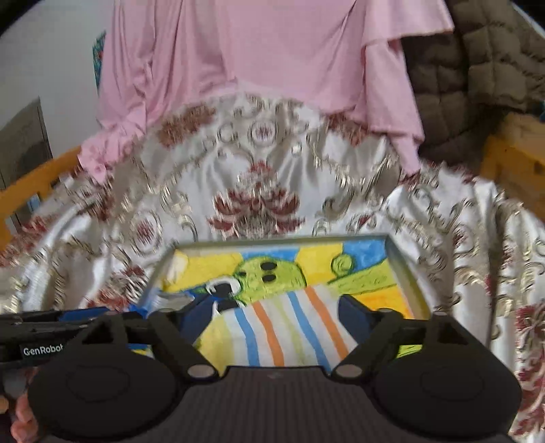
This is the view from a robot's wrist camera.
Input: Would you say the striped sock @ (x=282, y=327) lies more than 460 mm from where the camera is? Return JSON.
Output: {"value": false}
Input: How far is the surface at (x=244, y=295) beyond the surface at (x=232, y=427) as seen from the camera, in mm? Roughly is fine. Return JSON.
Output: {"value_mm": 291}
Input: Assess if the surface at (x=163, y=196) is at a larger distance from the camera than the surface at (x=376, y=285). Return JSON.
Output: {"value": true}
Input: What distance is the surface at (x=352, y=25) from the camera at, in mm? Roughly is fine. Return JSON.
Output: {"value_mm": 566}
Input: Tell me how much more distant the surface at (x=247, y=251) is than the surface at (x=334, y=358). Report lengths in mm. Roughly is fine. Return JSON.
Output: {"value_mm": 173}
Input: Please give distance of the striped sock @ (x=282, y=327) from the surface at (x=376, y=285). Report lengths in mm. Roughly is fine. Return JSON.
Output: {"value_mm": 144}
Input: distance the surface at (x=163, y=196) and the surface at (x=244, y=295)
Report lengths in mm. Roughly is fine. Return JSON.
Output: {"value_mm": 238}
